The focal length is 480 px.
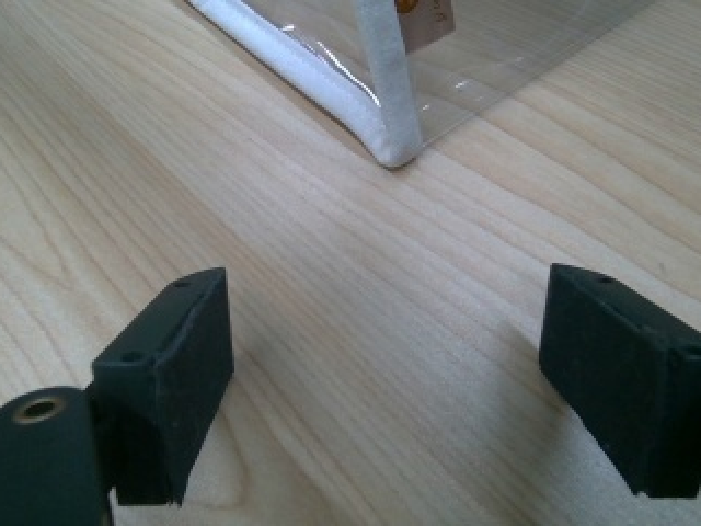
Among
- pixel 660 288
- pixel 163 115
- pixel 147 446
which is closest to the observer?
pixel 147 446

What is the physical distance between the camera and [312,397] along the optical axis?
10.0cm

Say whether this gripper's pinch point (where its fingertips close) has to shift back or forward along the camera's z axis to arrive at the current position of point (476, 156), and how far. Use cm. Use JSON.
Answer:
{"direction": "forward", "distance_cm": 2.2}

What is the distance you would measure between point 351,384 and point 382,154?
6.2cm

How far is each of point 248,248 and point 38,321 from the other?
0.166 ft

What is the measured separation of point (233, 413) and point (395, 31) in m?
0.093

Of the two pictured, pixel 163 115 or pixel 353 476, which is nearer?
pixel 353 476

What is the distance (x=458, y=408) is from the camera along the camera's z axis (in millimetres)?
99

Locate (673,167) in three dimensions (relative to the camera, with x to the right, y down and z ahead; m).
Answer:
(0.090, -0.027, 0.133)

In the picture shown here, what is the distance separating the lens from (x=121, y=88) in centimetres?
14.8

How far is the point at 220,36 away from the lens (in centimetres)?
16.1

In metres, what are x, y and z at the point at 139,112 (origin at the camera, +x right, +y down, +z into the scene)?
(-0.064, -0.045, 0.143)

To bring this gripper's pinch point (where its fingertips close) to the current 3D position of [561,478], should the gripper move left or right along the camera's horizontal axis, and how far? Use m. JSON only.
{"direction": "right", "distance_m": 0.033}

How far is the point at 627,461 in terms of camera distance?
67 mm

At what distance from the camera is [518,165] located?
133 millimetres

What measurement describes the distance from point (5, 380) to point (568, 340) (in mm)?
114

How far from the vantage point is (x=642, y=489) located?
0.203ft

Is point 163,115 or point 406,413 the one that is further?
point 163,115

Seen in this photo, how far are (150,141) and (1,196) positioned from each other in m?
0.041

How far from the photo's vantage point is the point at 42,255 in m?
0.117

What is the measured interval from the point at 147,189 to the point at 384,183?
6.4 centimetres

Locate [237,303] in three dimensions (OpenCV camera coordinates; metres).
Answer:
(-0.026, 0.009, 0.111)

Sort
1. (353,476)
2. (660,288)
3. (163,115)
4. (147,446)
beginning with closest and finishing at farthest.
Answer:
(147,446)
(353,476)
(660,288)
(163,115)

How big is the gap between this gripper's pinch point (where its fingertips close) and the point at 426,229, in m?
0.021

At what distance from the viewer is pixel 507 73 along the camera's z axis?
0.499ft

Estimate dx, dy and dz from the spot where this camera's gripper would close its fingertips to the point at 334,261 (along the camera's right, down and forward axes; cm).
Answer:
(-1.2, -0.7, 0.4)
